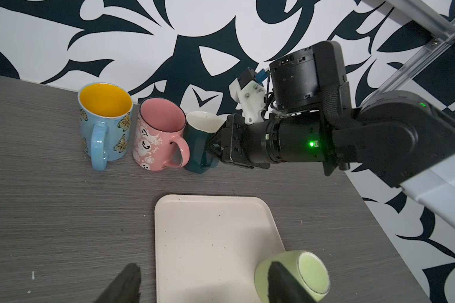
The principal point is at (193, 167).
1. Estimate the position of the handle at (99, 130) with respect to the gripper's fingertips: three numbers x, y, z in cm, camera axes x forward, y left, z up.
21.2, 15.8, 9.6
